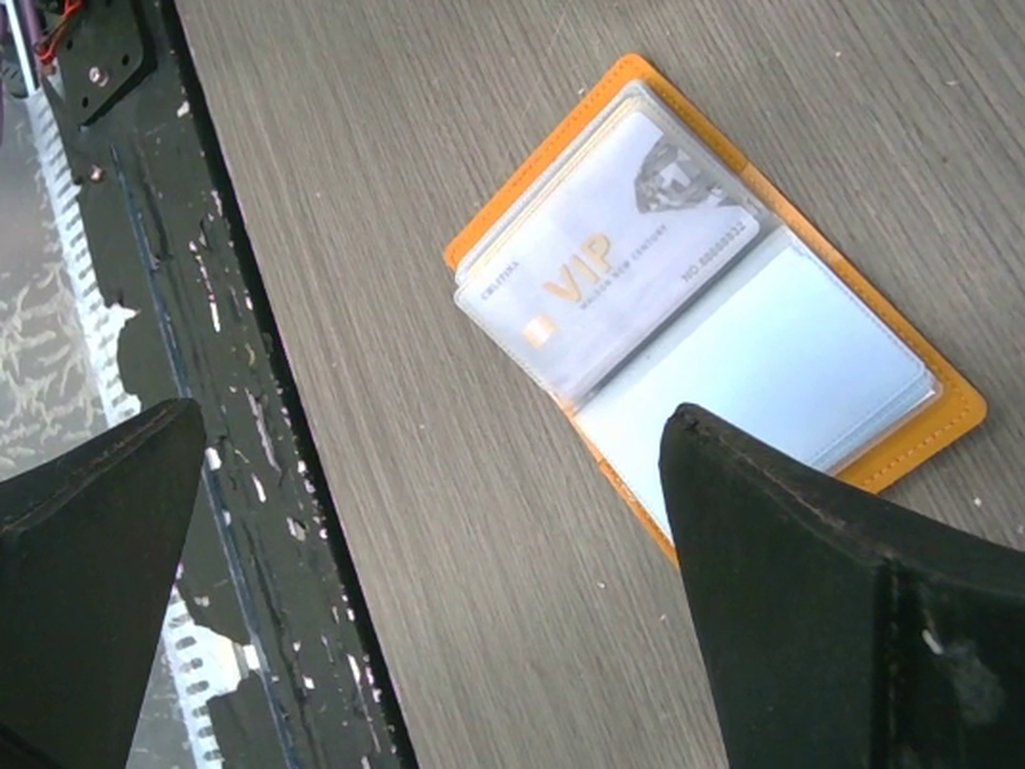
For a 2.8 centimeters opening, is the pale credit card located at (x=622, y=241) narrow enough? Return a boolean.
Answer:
False
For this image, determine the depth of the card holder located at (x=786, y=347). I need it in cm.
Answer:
24.7 centimeters
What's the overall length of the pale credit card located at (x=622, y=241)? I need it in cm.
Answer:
9.1 centimeters
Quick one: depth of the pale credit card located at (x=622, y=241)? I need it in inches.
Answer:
10.5 inches
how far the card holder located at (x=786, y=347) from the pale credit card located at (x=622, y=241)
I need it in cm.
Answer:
5.9 centimeters
